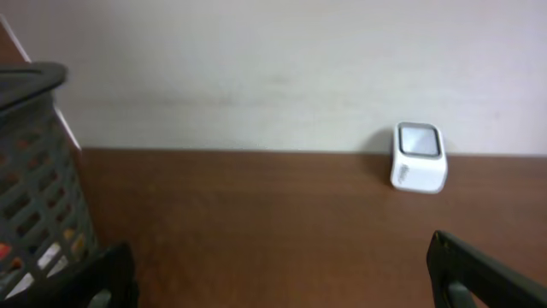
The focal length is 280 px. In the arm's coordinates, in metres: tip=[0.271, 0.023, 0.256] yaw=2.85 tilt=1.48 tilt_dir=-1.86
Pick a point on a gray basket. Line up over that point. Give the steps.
Gray basket: at (48, 239)
Where the gripper would land: below the picture
Offset right in the picture ~ -0.225 m
Offset up in the picture ~ 0.123 m
Picture right, in the arm's axes = (cos(yaw), sin(yaw)) = (cos(2.85), sin(2.85)) = (-0.958, 0.287)
Picture up, in the arm's axes = (-sin(yaw), cos(yaw)) = (-0.287, -0.958)
Move = offset right * picture right + offset up * picture up = -0.225 * (-0.958, 0.287) + 0.123 * (-0.287, -0.958) = (0.180, -0.182) m
New position = tip + move = (0.271, 0.023) + (0.180, -0.182) = (0.451, -0.159) m
Length of the move = sqrt(0.180**2 + (-0.182)**2) = 0.256 m
Lined up before the move (within 0.02 m)? 0.256 >= 0.02, so no
